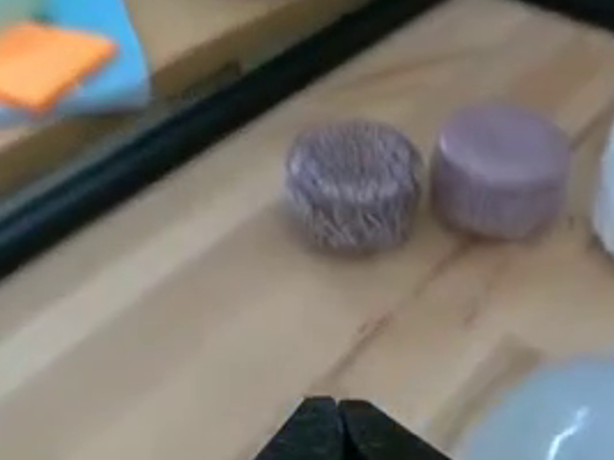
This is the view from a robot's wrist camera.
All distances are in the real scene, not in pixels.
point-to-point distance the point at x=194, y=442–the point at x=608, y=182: 0.217 m.
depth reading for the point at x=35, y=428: 0.270 m.
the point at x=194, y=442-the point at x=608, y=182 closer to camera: The point at x=194, y=442.
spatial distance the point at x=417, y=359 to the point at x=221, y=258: 0.101 m.
